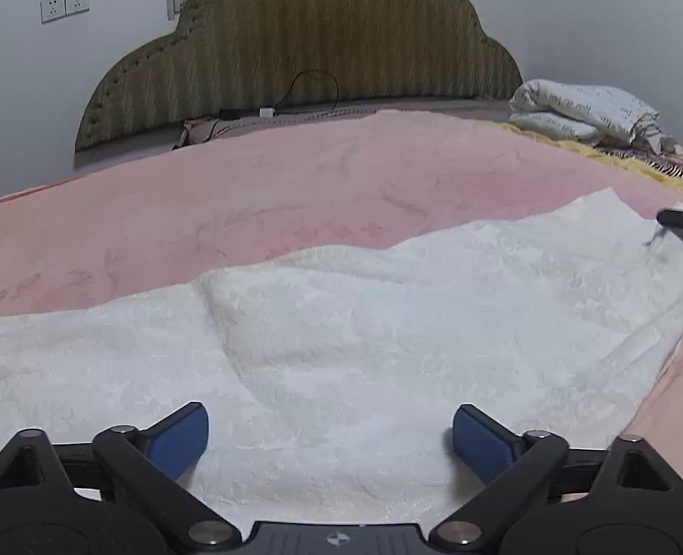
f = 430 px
greater camera distance (the point at (97, 64), the point at (575, 224)) ... point at (97, 64)
farther target (the point at (127, 364), the point at (98, 275)) ... point at (98, 275)
the point at (174, 27) depth value (centimeters) ... 114.2
more remote of the point at (114, 94) and the point at (50, 272) ... point at (114, 94)
distance from the point at (50, 272) to the point at (575, 224) (centimeters) ... 42.7
